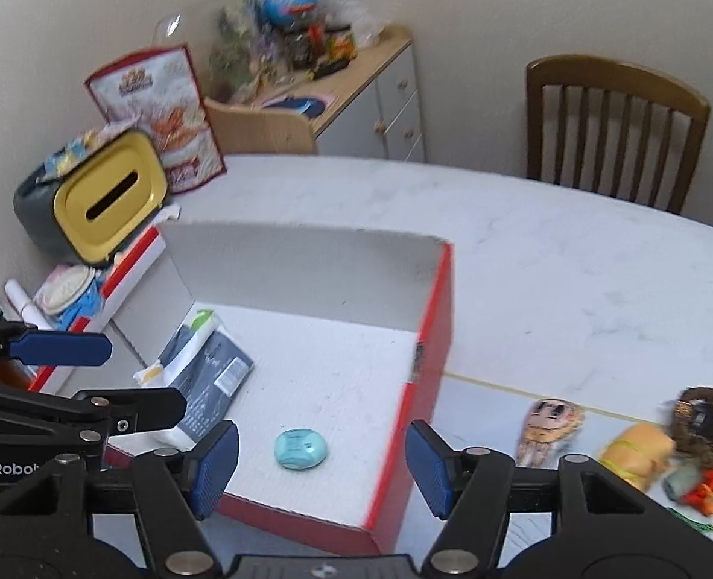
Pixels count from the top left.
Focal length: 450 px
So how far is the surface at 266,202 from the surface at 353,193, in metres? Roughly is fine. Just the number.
0.12
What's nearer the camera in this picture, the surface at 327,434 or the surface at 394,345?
surface at 327,434
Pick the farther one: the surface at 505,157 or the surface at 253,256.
surface at 505,157
